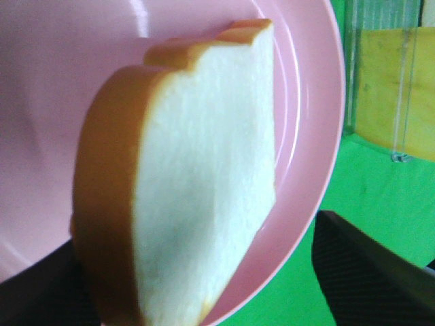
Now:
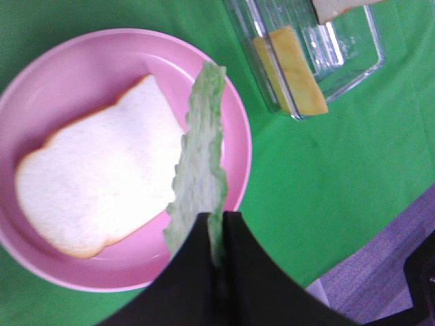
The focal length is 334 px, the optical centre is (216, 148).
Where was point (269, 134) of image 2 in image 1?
hidden
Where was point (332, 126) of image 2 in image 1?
[384, 175]
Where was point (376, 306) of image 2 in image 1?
out of view
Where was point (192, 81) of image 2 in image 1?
[292, 52]
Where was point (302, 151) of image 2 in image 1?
[350, 194]
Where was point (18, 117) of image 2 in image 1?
out of view
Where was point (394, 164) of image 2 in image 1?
[410, 235]
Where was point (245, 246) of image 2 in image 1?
on the gripper
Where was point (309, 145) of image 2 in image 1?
[358, 189]
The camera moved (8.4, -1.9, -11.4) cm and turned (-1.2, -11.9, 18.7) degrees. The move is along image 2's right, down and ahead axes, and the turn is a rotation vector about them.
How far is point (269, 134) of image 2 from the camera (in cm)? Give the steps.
Match in image 1: hidden, so can't triangulate
Depth by eye: about 35.7 cm
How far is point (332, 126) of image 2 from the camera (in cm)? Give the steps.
Match in image 1: (384, 175)
Lens distortion: small
Corrected for the turn = (384, 175) rotated by (1.2, 11.9, -18.7) degrees = (480, 96)
Parallax in x = 480 - 332 = 148 px
Pixels from centre = 480 - 216 = 264 px
Depth = (focal length * move right - pixels from centre * move ahead) / parallax = (334 * 8.4 - 264 * (-11.4)) / 148 = (2805.6 - (-3009.6)) / 148 = 5815.2 / 148 = 39.3 cm
